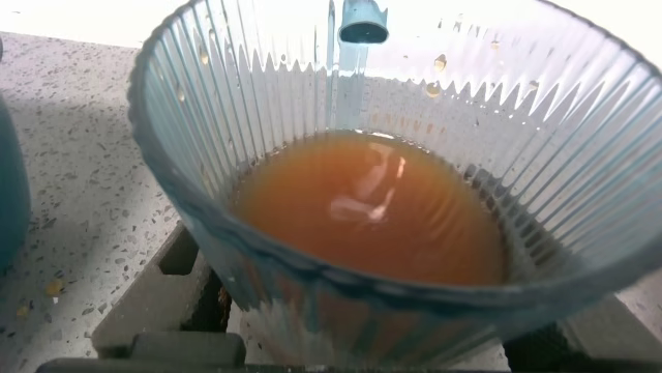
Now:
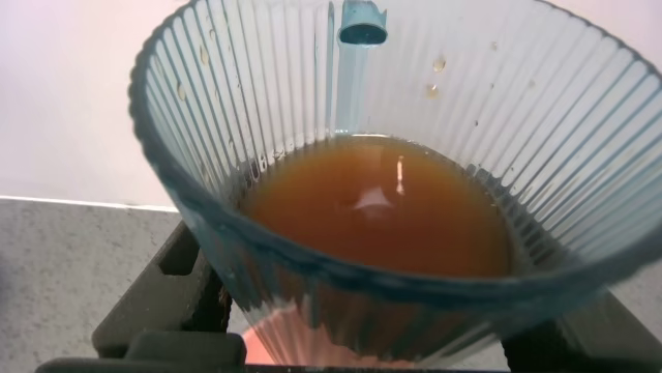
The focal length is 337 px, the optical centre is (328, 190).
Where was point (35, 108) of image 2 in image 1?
out of view
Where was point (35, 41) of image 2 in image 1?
out of view
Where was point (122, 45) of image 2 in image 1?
out of view
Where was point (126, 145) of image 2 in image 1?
out of view
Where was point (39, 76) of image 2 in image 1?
out of view
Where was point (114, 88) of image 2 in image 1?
out of view
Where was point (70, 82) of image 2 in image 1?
out of view
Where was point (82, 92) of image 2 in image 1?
out of view
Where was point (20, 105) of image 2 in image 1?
out of view
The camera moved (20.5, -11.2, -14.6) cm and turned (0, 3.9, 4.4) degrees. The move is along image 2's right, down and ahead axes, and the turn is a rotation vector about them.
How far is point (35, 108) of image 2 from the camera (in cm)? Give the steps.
In image 1: out of view, so can't triangulate
Depth by eye ≈ 28.7 cm
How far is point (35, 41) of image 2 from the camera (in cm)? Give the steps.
In image 1: out of view, so can't triangulate
Depth by eye ≈ 24.2 cm
